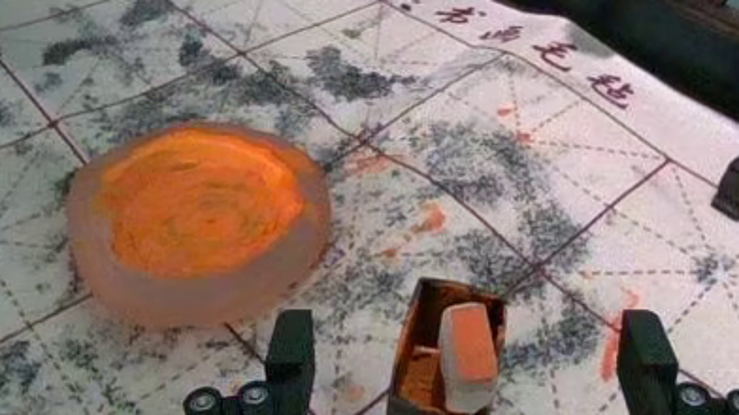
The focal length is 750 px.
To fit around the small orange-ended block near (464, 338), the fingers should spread 0.012 meters.
